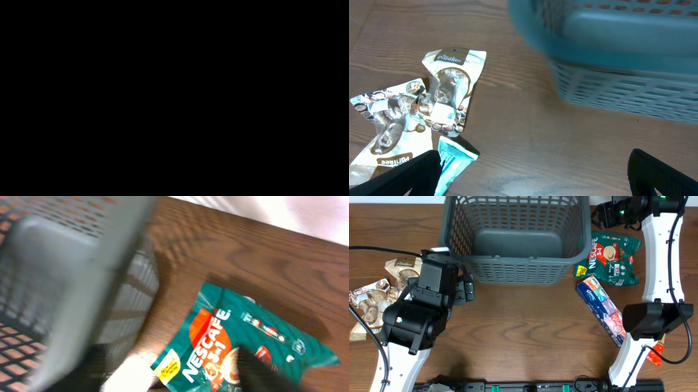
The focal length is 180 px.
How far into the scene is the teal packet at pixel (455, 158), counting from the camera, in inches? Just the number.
13.8
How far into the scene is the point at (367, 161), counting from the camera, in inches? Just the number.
14.3
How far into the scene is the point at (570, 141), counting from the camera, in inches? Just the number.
14.7
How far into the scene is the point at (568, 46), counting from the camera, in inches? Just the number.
5.2
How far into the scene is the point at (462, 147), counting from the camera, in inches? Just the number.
14.6
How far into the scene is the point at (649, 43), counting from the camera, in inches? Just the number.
15.2
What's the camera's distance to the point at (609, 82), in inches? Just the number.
7.8
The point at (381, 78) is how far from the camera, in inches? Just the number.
18.4
